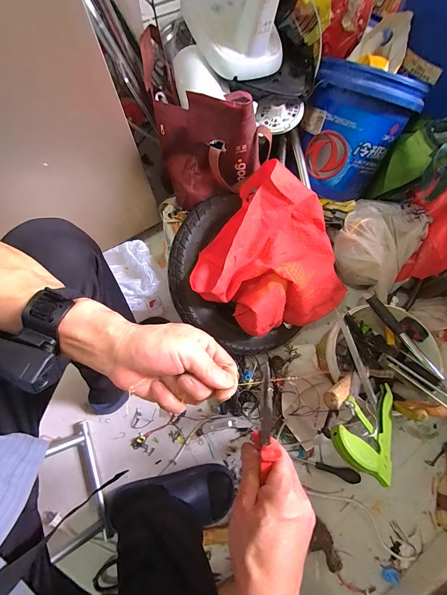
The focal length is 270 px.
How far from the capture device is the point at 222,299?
558 millimetres

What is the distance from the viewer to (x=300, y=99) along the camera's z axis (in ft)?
2.019

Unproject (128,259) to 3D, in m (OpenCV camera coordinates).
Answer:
(-0.224, -0.090, 0.639)

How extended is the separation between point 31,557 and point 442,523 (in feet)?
2.636

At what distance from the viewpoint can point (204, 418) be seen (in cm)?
67.8

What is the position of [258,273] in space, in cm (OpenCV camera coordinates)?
(6.9, -4.7, 53.2)

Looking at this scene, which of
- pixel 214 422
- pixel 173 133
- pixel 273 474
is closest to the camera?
pixel 273 474

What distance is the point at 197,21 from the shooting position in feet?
1.825

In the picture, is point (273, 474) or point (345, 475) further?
point (345, 475)

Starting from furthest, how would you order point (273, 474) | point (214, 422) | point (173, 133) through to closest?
point (214, 422) → point (173, 133) → point (273, 474)

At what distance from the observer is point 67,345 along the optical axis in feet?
0.874

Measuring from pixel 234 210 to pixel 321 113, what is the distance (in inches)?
12.62

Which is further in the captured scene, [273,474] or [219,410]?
[219,410]

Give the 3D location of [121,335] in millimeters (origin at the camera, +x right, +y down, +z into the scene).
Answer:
(-96, 36, 256)

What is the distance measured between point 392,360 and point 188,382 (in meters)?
0.544

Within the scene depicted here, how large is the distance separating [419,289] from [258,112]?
583 mm

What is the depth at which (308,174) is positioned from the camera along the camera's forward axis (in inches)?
27.88

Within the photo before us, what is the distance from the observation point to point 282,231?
59.9cm

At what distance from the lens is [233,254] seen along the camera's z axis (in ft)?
1.719

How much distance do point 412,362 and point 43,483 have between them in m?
0.875

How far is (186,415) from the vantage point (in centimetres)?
68.4

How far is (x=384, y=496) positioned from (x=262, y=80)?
97.1 centimetres
